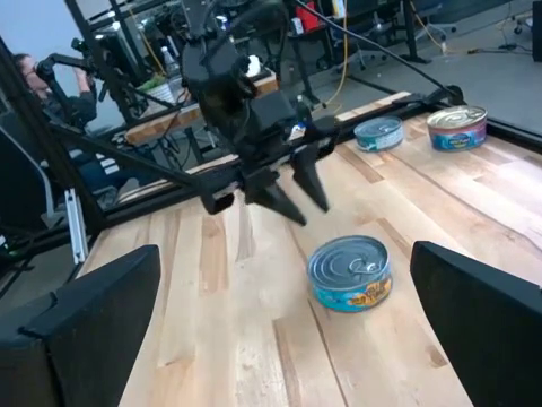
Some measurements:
I'd like to know which is nearer the camera: the surface at (461, 192) or the surface at (384, 145).
The surface at (461, 192)

Check whether the surface at (377, 161) lies at a greater depth than the surface at (509, 289).
Yes

Work out how far the surface at (408, 386) is from the camera's viewpoint. Report lengths in centimetres.
29.0cm

